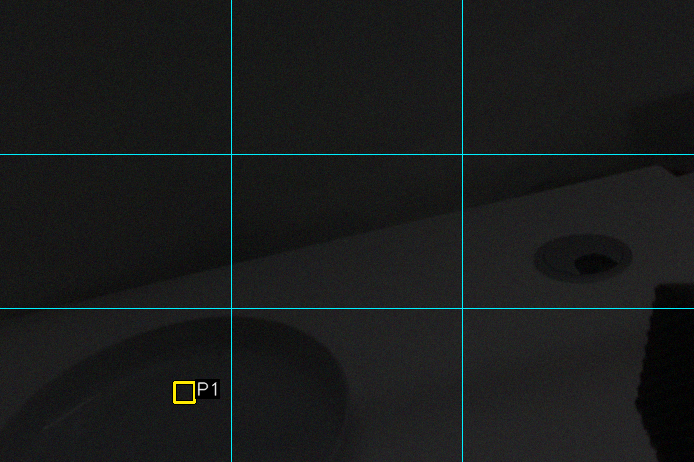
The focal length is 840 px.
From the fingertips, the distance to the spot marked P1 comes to 38 centimeters.
